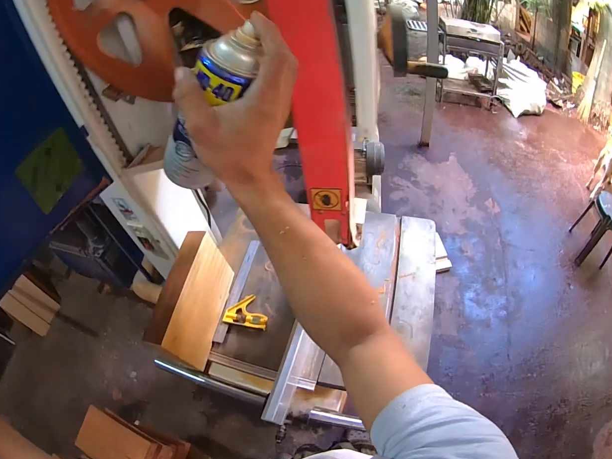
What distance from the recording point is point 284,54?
207 millimetres

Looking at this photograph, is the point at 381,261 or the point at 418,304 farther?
the point at 381,261

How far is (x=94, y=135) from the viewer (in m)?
0.434

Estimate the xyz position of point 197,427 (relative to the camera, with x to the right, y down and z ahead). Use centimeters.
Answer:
(-50.1, 100.5, 123.3)

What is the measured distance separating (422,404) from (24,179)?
0.593m

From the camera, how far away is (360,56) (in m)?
0.265

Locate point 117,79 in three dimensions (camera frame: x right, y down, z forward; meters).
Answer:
(-0.275, -0.232, 0.357)

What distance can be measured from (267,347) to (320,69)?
572mm

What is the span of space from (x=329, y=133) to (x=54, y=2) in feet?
1.550

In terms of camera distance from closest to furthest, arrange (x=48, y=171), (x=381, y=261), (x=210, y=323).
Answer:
(x=48, y=171) < (x=210, y=323) < (x=381, y=261)

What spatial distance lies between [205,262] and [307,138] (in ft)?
1.316

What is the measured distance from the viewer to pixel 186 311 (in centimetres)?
55.1

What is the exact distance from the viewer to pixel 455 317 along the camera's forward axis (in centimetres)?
149.4

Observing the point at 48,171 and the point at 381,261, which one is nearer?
the point at 48,171

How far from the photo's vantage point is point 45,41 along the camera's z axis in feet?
0.895

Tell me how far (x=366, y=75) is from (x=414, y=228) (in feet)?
1.981

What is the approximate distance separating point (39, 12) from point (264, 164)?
1.479 feet

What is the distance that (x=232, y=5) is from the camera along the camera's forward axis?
260mm

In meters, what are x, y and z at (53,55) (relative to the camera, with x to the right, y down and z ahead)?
(-0.379, -0.282, 0.296)

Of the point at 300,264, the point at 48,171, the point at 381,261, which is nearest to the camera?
the point at 300,264

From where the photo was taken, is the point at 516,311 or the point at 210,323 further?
the point at 516,311

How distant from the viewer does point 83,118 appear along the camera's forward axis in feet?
1.309

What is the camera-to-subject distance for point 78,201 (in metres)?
0.450
